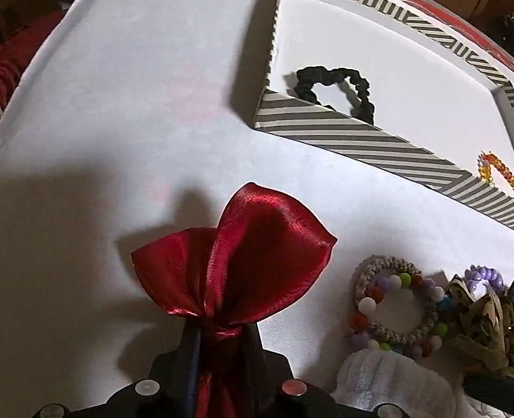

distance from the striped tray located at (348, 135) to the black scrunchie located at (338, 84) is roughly 8 cm
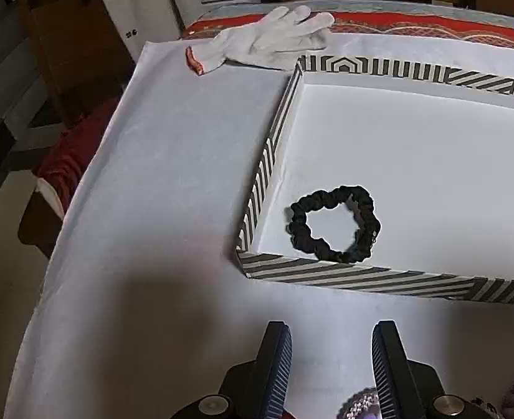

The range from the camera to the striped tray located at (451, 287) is 21 cm.
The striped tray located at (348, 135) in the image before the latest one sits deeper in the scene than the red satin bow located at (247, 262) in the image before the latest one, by 7 cm.
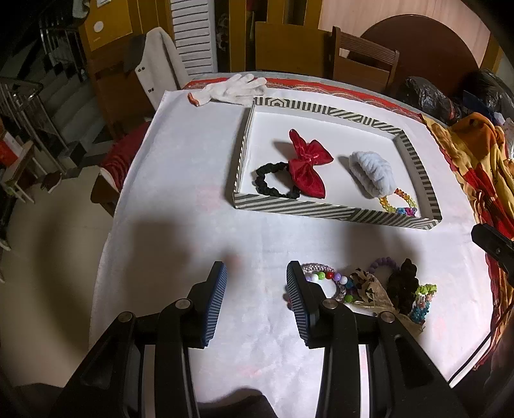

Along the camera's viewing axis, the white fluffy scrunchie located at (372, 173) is 25 cm out.
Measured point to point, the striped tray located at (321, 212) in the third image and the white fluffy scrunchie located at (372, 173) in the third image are 11 cm apart.
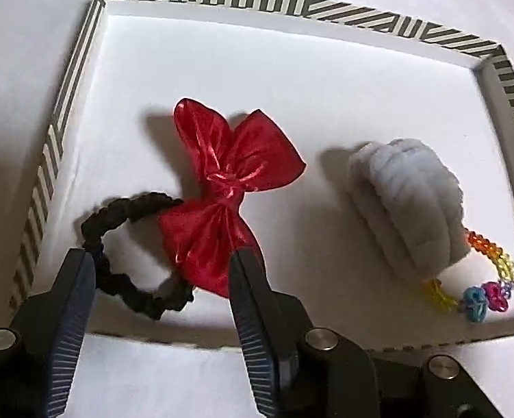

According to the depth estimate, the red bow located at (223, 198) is 21 cm from the camera.
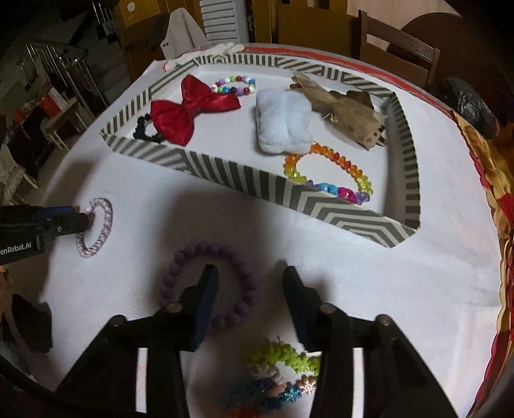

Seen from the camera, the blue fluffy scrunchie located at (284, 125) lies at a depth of 14 cm.
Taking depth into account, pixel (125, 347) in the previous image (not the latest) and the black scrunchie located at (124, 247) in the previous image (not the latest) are 5 cm apart.
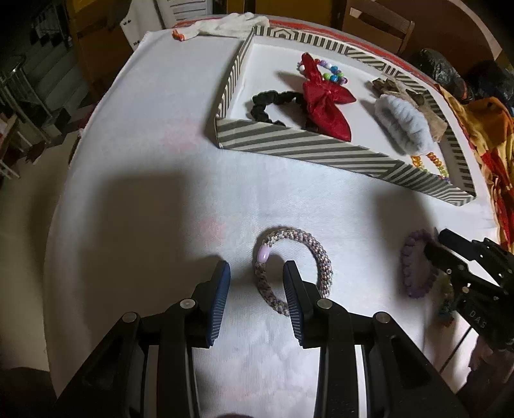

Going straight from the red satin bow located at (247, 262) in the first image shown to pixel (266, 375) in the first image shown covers 4 cm.
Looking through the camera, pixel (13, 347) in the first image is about 12 cm away.
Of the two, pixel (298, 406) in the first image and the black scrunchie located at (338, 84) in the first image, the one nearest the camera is pixel (298, 406) in the first image.
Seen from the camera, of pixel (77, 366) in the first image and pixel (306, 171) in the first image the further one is pixel (306, 171) in the first image.
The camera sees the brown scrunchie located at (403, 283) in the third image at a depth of 19 cm.
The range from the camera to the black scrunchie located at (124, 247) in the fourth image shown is 21 cm.
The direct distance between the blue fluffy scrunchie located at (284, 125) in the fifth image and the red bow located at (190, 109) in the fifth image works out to 12 cm.
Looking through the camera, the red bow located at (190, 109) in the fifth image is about 19 cm away.
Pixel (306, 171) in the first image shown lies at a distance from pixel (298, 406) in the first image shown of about 15 cm.
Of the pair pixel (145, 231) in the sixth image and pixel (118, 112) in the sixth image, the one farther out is pixel (118, 112) in the sixth image.
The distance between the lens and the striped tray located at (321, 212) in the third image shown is 23 cm.
